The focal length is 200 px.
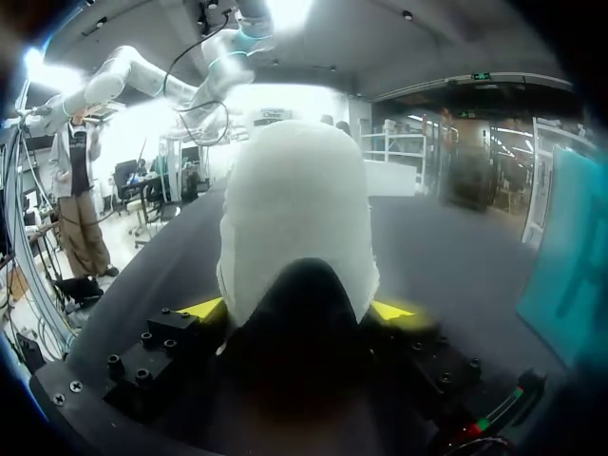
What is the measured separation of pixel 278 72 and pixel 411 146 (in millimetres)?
3293

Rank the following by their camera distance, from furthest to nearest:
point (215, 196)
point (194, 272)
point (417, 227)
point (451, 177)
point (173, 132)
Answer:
point (451, 177) → point (173, 132) → point (215, 196) → point (417, 227) → point (194, 272)

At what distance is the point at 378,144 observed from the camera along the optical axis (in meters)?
4.208

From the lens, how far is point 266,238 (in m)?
0.074

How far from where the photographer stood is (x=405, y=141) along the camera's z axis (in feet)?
10.923

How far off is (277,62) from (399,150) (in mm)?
3286

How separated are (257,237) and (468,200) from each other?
4.752 meters

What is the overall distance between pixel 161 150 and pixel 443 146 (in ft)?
13.575

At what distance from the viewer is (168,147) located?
5.346 feet

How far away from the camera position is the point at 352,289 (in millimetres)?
82

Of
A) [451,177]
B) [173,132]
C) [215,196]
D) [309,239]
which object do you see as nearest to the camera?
[309,239]

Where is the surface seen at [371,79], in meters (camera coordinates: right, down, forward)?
(1.788, -3.649, 3.578)

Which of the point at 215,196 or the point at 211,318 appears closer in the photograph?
the point at 211,318

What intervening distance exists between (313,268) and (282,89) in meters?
4.854

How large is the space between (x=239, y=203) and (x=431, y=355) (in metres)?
0.094

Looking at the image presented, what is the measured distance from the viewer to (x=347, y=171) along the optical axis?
3.00 inches

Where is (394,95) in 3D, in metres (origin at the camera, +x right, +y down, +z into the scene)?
(2.258, -3.147, 3.488)

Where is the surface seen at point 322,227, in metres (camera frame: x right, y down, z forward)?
(0.009, -0.001, 0.074)

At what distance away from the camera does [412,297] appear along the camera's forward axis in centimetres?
14.3

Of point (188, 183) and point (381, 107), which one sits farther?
point (381, 107)

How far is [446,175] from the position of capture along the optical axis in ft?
9.296

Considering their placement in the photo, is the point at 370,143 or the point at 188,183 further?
the point at 370,143

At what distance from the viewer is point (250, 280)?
7.6 cm
